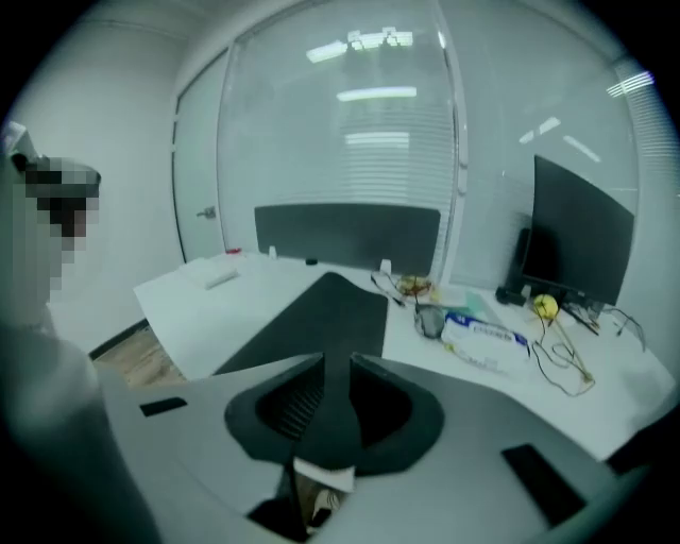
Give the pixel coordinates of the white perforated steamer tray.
The camera can't see the white perforated steamer tray from here.
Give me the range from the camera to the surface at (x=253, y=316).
13.5 inches, roughly.
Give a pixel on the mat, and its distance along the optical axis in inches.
(x=325, y=309), 14.9 inches
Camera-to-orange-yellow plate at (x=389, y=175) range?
There isn't an orange-yellow plate in this view.
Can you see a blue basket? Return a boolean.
false
